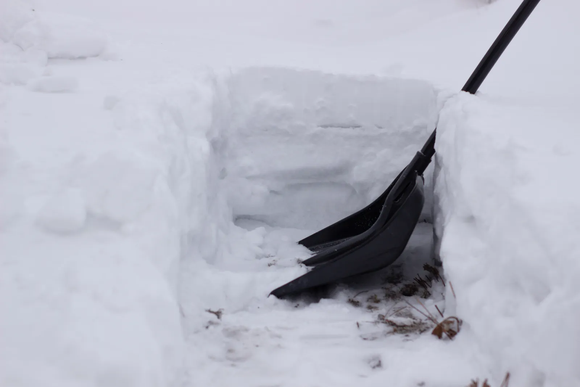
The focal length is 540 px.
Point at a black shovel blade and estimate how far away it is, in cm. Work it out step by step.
Position in the image: (364, 242)
Edges: (278, 297), (423, 195)
Span in the image = sqrt((423 - 278)**2 + (297 - 195)**2) = 177 px
Real span ~ 38.0 cm
Depth = focal length * real span / span in the image = 540 * 38.0 / 177 = 115.9 cm
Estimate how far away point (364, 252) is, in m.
1.155
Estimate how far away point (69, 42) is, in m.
1.304
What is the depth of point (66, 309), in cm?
71.8
